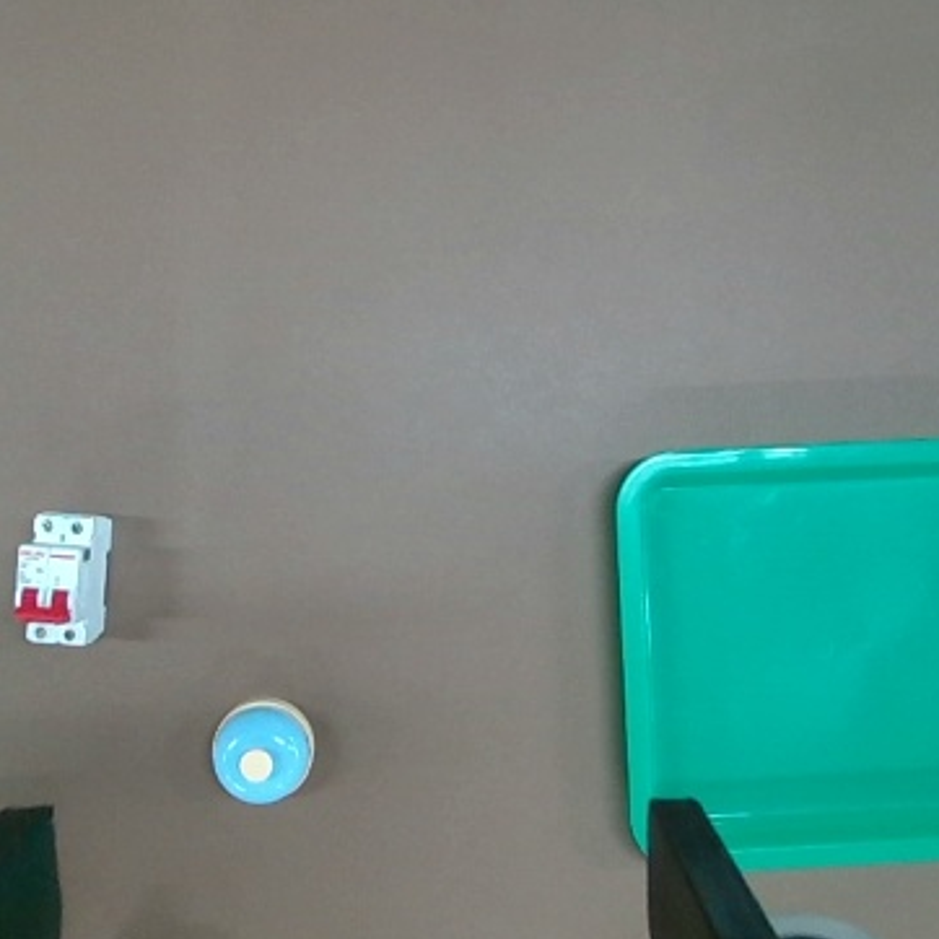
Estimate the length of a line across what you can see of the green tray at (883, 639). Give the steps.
True size ≈ 26.3 cm
Edges: (874, 444), (894, 859)
Size in the image = √((894 - 874)² + (859 - 444)²) = 415 px
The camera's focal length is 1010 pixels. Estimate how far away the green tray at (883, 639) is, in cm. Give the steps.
Distance = focal length · true size / size in the image = 1010 · 26.3 / 415 = 64.0 cm
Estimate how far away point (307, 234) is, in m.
0.65
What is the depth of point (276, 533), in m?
0.65
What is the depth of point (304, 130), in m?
0.65
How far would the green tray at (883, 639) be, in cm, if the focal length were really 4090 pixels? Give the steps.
Distance = focal length · true size / size in the image = 4090 · 26.3 / 415 = 259.2 cm
